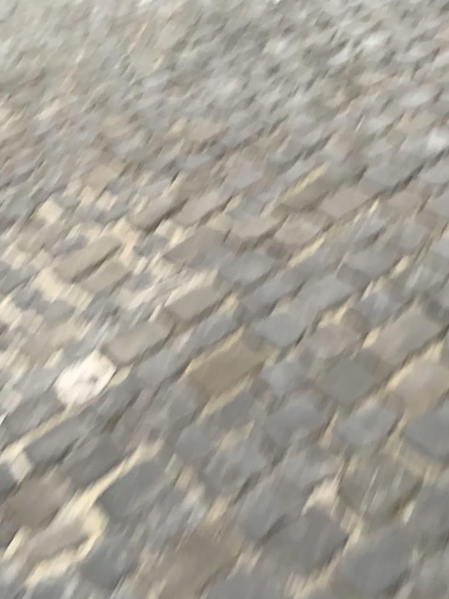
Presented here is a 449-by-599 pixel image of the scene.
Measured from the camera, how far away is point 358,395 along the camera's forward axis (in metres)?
1.96

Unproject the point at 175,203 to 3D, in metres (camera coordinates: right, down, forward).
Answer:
(-0.15, -0.30, 2.84)

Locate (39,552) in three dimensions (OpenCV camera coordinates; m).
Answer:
(-0.37, 0.50, 1.86)

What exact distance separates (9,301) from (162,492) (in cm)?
102

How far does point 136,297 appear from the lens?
2489 mm

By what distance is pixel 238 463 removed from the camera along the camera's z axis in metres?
1.90

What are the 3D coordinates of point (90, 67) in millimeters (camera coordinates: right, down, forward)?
(-620, -1068, 4144)

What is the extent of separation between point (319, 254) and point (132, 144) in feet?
3.80

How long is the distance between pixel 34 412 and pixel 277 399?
0.61m

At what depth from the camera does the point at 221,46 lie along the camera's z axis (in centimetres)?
385

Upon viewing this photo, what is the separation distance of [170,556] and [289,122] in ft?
5.67

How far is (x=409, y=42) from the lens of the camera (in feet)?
10.9

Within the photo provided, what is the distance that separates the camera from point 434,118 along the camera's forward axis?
2802mm

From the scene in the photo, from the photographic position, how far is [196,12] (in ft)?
14.3

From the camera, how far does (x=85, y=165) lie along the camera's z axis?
128 inches

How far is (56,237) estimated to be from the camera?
9.52ft

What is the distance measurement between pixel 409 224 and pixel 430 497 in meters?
0.89
